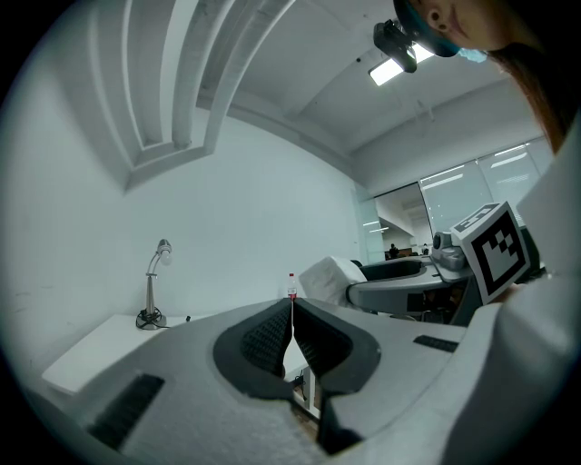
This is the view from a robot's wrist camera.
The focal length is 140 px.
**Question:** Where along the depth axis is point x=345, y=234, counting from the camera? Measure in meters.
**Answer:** Point x=345, y=234 sits about 1.650 m away.

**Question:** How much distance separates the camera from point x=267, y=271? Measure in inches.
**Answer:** It's roughly 38.2 in from the lens.

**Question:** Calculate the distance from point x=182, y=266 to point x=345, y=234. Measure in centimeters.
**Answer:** Just about 165.0 cm.

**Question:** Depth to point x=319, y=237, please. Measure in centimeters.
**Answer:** 135.6 cm.

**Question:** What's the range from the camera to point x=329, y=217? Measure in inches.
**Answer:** That's 60.2 in.

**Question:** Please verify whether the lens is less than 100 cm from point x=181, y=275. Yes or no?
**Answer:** yes

